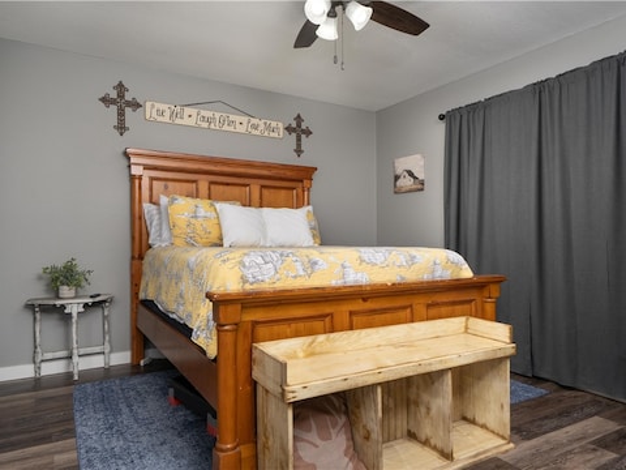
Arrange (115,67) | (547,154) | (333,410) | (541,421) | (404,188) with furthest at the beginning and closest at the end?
(404,188)
(115,67)
(547,154)
(541,421)
(333,410)

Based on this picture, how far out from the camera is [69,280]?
3.11 m

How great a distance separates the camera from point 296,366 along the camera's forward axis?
1.66 meters

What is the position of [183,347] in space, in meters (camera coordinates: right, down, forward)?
(-0.63, 0.55, 2.14)

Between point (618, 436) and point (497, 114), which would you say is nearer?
point (618, 436)

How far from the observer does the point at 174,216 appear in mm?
3241

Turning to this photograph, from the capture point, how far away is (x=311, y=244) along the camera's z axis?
11.4ft

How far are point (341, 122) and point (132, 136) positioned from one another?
204 centimetres

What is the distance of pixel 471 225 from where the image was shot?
347 centimetres

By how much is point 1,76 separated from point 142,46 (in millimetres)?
966

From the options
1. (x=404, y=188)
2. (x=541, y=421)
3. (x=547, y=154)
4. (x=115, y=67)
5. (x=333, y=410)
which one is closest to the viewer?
(x=333, y=410)

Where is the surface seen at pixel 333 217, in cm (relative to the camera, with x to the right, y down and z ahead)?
(21, -18, 447)

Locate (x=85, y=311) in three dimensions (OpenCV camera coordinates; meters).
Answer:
(-1.69, 0.57, 3.33)

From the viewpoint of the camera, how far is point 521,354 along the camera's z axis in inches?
121

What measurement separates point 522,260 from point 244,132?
2582 mm

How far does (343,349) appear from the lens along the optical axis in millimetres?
1872

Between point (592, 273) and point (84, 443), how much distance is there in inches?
116

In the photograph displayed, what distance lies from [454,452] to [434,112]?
9.85 feet

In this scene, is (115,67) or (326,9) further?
(115,67)

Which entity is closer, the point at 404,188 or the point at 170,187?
the point at 170,187

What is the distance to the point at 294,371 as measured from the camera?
5.25ft

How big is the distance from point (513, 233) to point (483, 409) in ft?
5.04

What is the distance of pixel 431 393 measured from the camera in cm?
184
